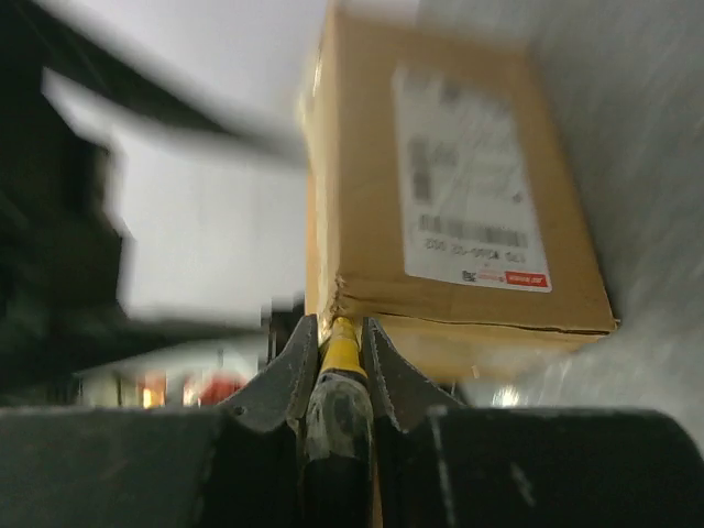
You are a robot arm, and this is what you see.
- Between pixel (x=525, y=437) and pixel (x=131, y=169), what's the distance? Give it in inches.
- Roughly 27.6 inches.
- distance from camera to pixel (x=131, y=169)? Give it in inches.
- Its depth is about 24.7 inches.
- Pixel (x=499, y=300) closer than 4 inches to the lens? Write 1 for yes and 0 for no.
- 0
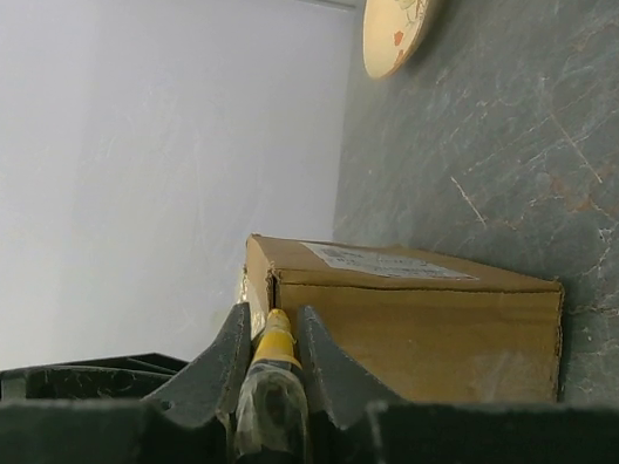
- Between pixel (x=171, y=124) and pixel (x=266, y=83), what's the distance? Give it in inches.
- Roughly 6.7 inches.
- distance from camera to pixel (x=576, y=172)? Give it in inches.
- Its depth is about 9.1 inches.
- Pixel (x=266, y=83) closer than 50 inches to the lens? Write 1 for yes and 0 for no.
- 1
